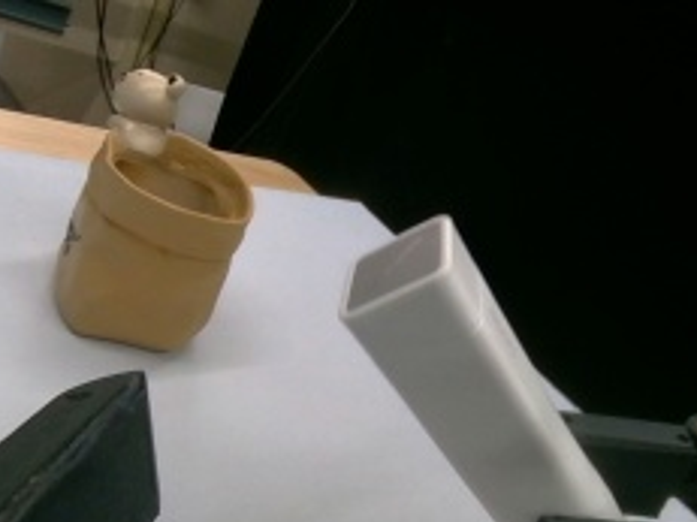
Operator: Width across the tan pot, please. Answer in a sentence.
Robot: In reality, the tan pot is 65 mm wide.
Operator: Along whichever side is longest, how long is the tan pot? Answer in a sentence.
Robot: The longest side of the tan pot is approximately 98 mm.
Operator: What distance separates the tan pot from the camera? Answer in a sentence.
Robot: The depth at the tan pot is 246 mm.
